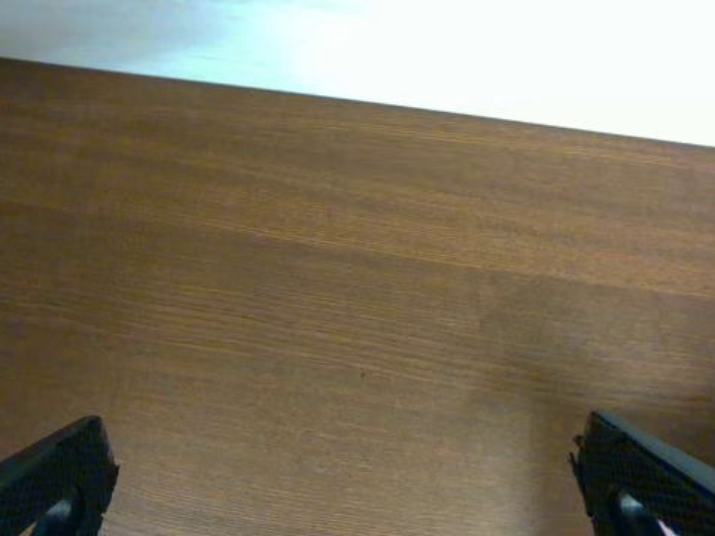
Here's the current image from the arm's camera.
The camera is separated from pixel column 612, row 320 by 42.4 cm.
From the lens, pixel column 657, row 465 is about 7.3 cm away.
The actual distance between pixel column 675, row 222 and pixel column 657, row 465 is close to 45.3 cm.
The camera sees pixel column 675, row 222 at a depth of 44.6 cm.
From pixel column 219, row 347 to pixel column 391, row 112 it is 27.3 cm.
